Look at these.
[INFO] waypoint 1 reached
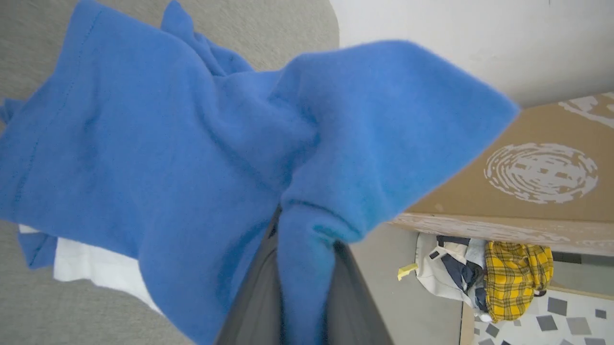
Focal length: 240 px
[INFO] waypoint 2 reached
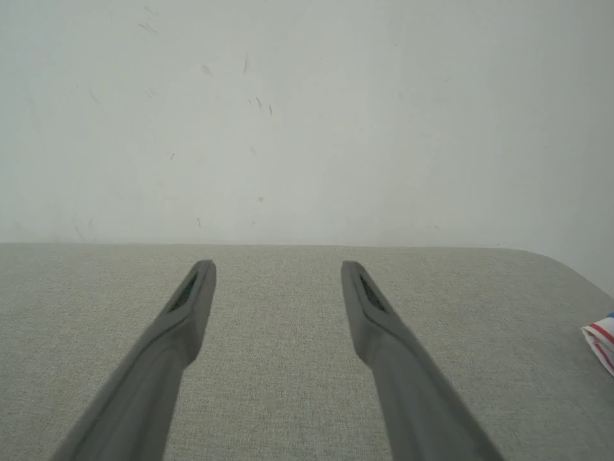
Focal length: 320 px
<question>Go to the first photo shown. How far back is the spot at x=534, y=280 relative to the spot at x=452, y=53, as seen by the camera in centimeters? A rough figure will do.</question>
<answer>The spot at x=534, y=280 is farther by 44 cm.</answer>
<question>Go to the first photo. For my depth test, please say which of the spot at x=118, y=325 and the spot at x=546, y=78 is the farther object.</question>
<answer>The spot at x=546, y=78 is farther.</answer>
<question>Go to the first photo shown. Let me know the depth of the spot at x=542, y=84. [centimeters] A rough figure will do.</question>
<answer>Estimated at 49 cm.</answer>
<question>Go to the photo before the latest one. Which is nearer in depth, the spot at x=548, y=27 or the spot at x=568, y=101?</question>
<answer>the spot at x=548, y=27</answer>
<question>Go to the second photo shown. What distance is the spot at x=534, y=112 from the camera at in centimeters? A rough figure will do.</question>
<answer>Close to 50 cm.</answer>
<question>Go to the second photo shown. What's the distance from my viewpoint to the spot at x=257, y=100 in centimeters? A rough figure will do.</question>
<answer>Looks like 50 cm.</answer>
